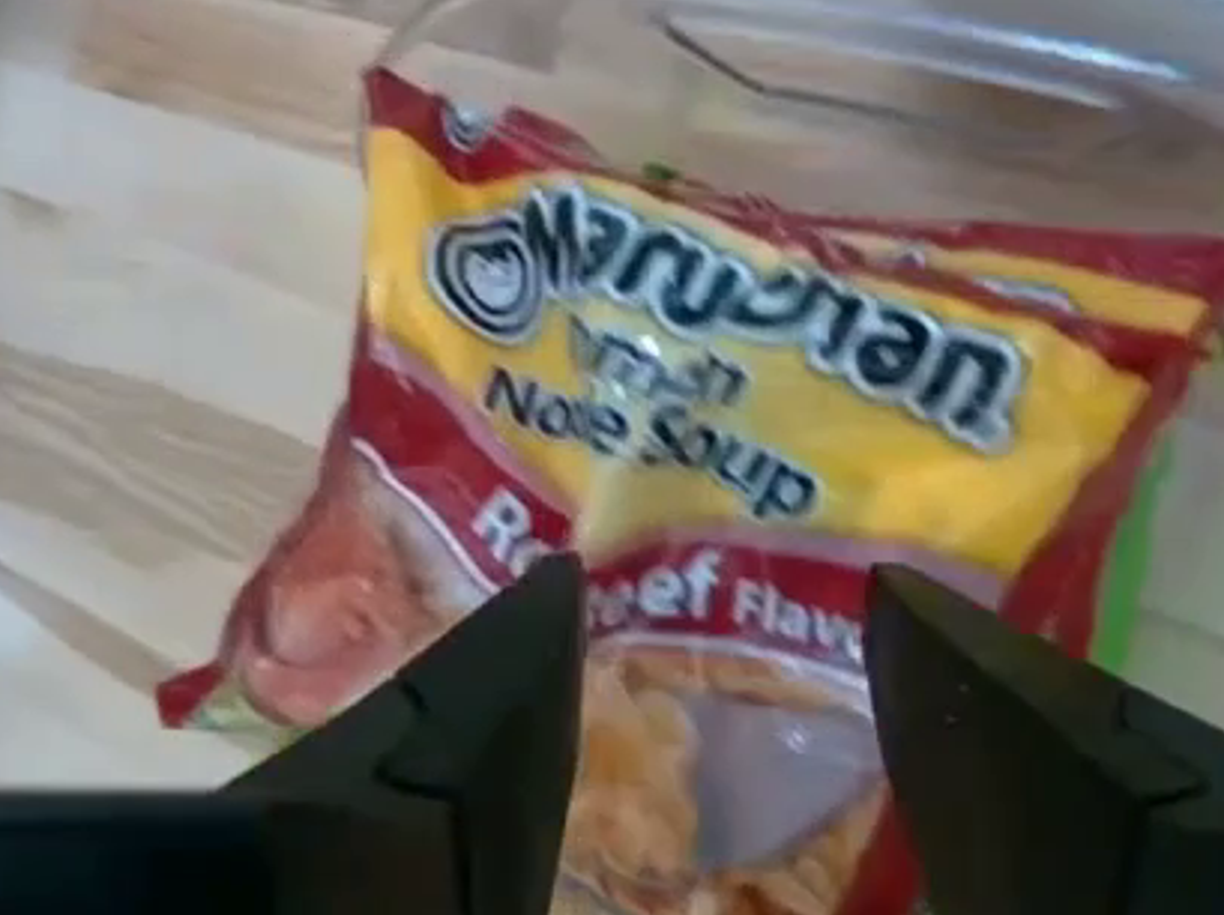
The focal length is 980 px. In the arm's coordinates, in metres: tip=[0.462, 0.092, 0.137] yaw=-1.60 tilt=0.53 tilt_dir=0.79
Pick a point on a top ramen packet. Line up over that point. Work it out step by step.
Top ramen packet: pixel (725, 509)
Spot straight below the gripper: (778, 576)
Gap right in the picture ≈ -0.007 m
Gap up in the picture ≈ 0.009 m
Picture right, in the arm's axes = (cos(yaw), sin(yaw)) = (cos(-1.60), sin(-1.60)) = (-0.029, -1.000)
Picture up, in the arm's axes = (-sin(yaw), cos(yaw)) = (1.000, -0.029)
Move = gap right × picture right + gap up × picture up = -0.007 × (-0.029, -1.000) + 0.009 × (1.000, -0.029) = (0.009, 0.007) m
New position = tip + move = (0.462, 0.092) + (0.009, 0.007) = (0.471, 0.099) m
Distance to move = √(0.009² + 0.007²) = 0.011 m
Already lined up (within 0.02 m)? 0.011 < 0.02, so yes
